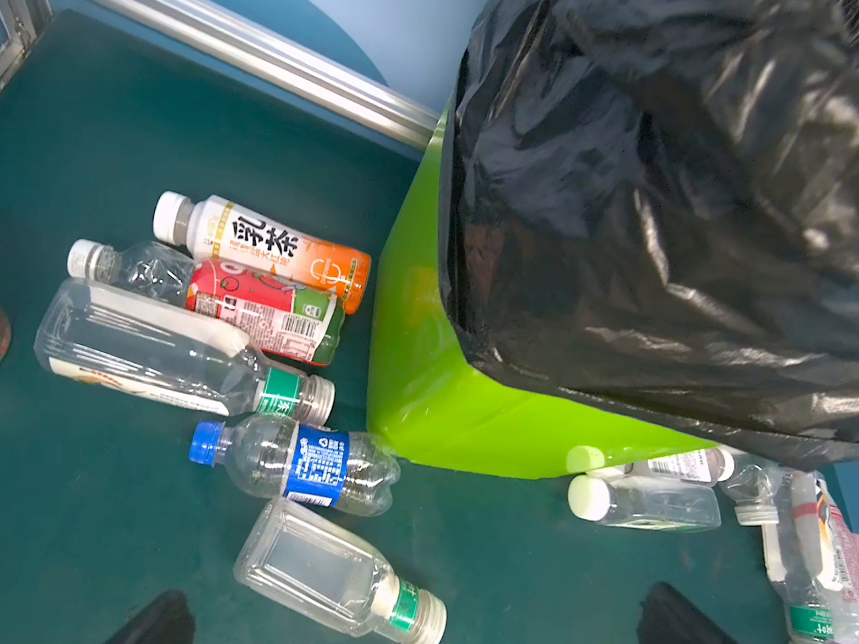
Q: The blue-capped bottle sits on which side of the fingers, left or right?
A: Left.
Q: How far ahead of the fingertips, in the direction they point, is the blue-capped bottle?
A: About 0.197 meters.
